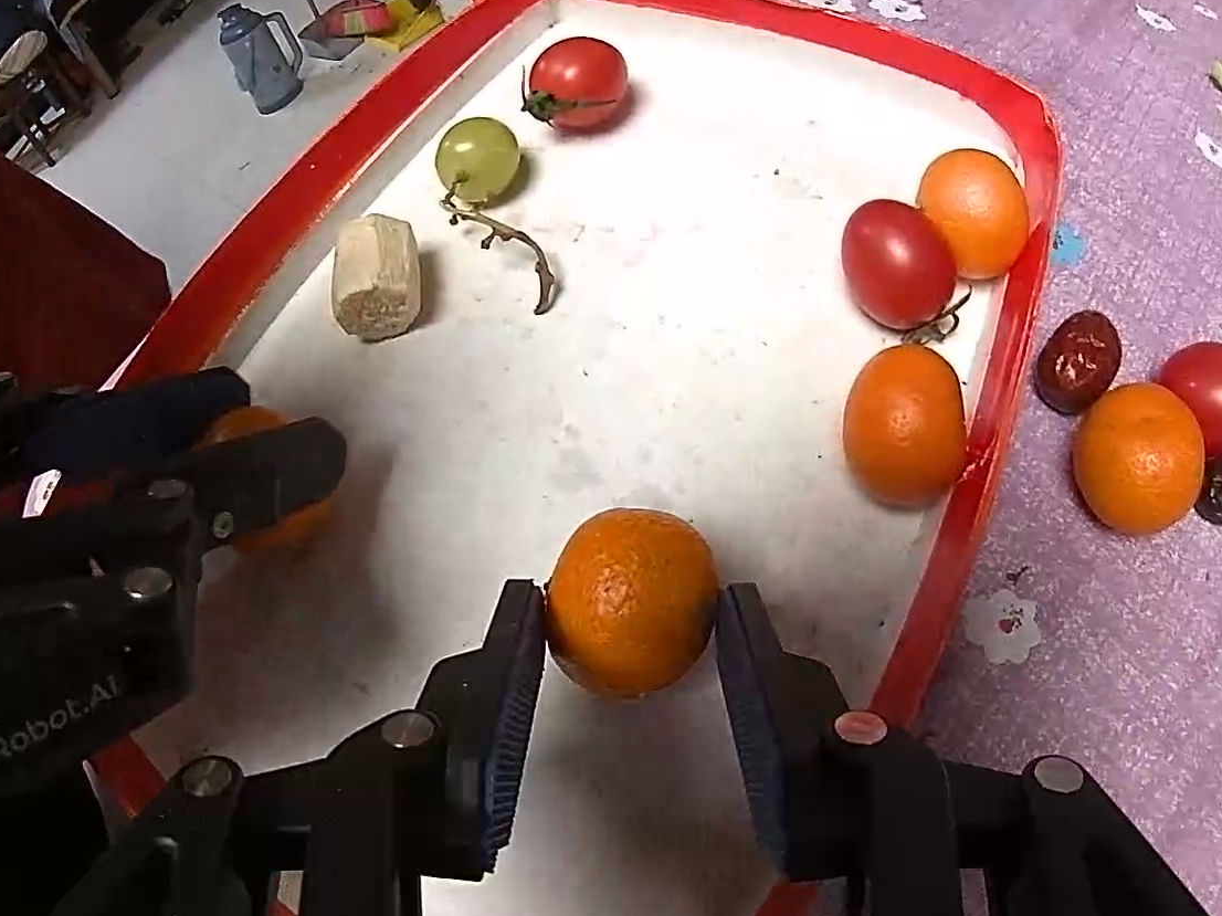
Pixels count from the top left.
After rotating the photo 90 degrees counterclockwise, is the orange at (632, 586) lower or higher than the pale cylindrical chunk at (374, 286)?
higher
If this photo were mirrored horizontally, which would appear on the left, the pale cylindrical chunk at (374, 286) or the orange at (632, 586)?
the orange
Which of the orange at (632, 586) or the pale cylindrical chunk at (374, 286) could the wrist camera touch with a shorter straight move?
the orange
